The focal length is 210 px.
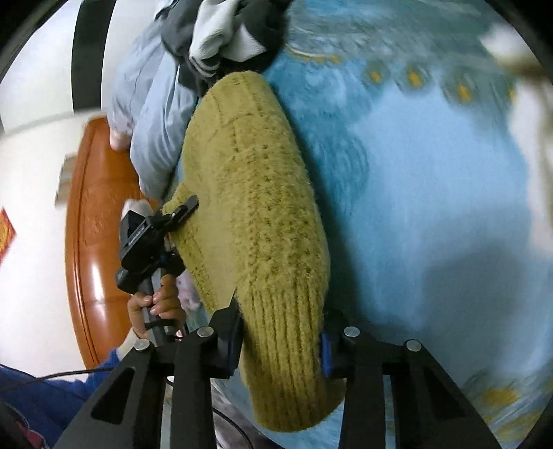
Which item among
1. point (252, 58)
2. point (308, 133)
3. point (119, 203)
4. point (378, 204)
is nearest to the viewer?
point (378, 204)

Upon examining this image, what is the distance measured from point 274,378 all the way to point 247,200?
0.09m

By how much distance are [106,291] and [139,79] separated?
3.113 feet

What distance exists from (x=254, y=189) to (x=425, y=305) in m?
0.11

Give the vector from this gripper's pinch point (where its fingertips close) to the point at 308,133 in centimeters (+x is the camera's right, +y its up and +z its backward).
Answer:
(2.3, 11.1, -1.0)

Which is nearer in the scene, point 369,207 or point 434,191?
point 434,191

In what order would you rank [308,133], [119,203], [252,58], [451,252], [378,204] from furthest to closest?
[119,203] → [252,58] → [308,133] → [378,204] → [451,252]

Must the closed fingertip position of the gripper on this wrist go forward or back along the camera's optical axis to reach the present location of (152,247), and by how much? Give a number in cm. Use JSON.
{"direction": "forward", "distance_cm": 11.0}

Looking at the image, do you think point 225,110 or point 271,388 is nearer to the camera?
point 271,388

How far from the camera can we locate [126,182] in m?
0.97

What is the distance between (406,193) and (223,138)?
0.12 meters

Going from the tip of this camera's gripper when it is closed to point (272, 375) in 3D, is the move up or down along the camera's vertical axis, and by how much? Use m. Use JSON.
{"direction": "down", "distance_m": 0.028}

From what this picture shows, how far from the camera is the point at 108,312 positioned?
0.73 metres

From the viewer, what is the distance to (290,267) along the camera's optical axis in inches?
3.81

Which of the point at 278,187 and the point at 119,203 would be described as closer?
the point at 278,187

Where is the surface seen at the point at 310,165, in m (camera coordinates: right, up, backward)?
(0.025, 0.050, -0.142)

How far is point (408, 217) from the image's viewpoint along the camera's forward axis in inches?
3.57

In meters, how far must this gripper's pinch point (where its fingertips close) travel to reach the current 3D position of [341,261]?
0.05

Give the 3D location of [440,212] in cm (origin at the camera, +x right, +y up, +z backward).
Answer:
(7.6, 1.1, -7.6)

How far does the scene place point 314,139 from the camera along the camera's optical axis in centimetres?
13.5

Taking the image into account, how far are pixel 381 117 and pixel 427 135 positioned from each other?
0.03 meters

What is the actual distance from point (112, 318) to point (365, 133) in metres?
1.13

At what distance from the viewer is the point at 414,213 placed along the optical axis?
0.09 m

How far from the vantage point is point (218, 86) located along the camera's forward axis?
0.491 feet

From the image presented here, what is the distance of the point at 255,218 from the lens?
0.355 ft

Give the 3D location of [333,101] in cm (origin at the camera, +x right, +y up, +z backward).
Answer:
(3.8, 8.9, -11.5)

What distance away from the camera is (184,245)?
0.24 meters
